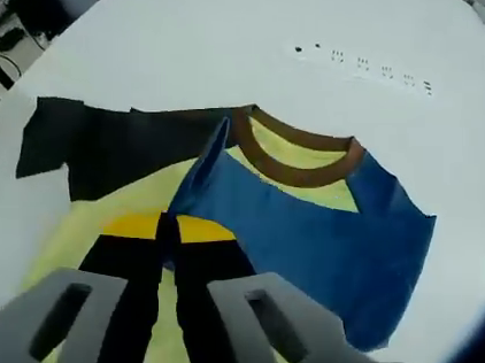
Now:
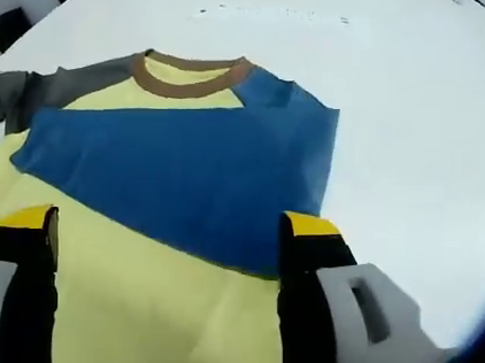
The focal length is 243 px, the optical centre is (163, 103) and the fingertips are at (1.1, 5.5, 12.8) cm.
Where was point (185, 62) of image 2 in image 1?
[292, 131]
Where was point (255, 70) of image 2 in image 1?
[365, 156]
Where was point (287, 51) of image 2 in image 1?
[379, 124]
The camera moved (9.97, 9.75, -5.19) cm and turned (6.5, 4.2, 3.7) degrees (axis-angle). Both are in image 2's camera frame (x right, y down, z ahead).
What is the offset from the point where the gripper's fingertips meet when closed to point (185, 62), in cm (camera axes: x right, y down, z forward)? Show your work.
In image 1: (292, 131)
Lens distortion: too large to triangulate
Depth ≈ 28.3 cm
Right of the camera = (x - centre x) × depth / focal length = (185 - 163) × 28.3 / 243 = 2.6 cm
Down from the camera = (y - centre y) × depth / focal length = (62 - 103) × 28.3 / 243 = -4.8 cm
Offset = (right, down, depth) - fingertips = (2.6, -4.8, 28.3) - (1.1, 5.5, 12.8) = (1.5, -10.3, 15.5) cm
Would the fingertips close on that exact spot? no
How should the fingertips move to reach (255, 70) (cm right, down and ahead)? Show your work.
In image 1: (365, 156)
Lens distortion: too large to triangulate
Depth ≈ 24.4 cm
Right of the camera ≈ 9.8 cm
Down from the camera ≈ -3.5 cm
Offset = (right, down, depth) - fingertips = (9.8, -3.5, 24.4) - (1.1, 5.5, 12.8) = (8.7, -9.0, 11.6) cm
Would the fingertips close on that exact spot? no
